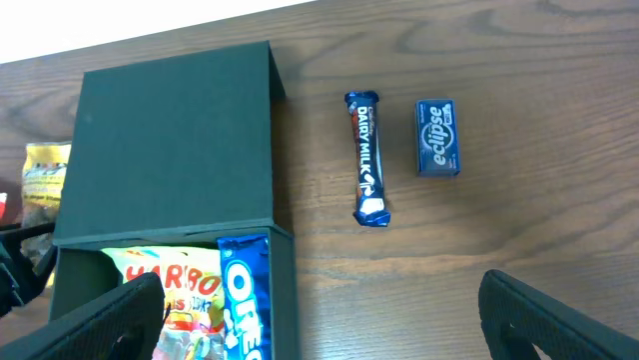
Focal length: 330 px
Operator: remaining TCP advance to the blue Eclipse box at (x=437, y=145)?
Robot: 23.2 cm
Operator: Should the TCP slide left or right to align with the blue Eclipse box?
Robot: Right
